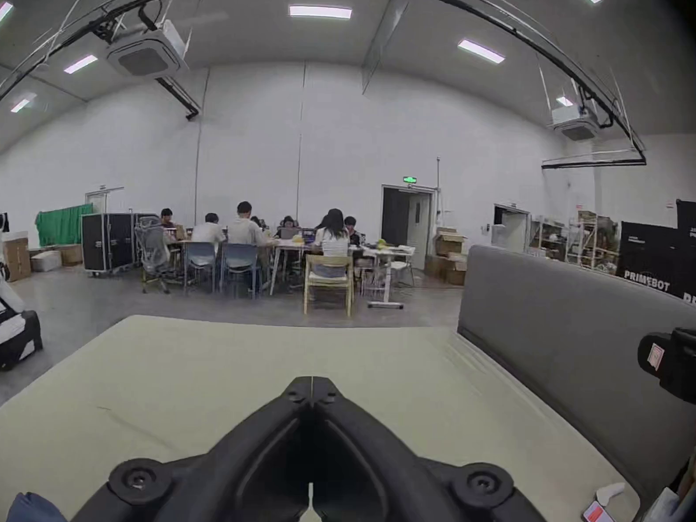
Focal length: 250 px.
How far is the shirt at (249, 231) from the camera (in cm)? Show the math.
True span ≈ 46.6 cm
Opposite edges: (227, 230), (263, 232)
Span in the image = √((263 - 227)² + (232 - 230)²) = 36 px
Depth = focal length × true span / span in the image = 250 × 46.6 / 36 = 323.6 cm
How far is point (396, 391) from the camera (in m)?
0.794
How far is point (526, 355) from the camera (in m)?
0.745
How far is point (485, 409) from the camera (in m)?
0.636
